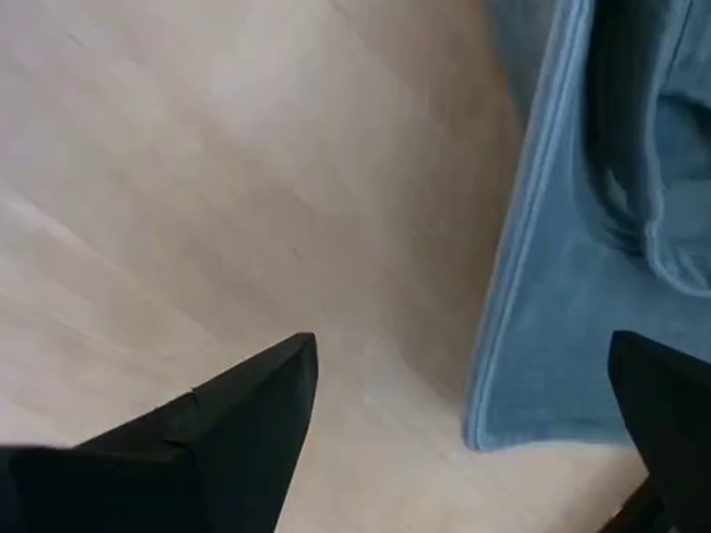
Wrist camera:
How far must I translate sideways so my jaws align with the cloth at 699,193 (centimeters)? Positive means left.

-8.7

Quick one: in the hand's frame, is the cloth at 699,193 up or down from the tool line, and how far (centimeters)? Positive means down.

-2.4

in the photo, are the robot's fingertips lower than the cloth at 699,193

yes

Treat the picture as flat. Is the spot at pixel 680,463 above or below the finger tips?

below

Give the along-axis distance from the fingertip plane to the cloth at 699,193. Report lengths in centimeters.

6.5

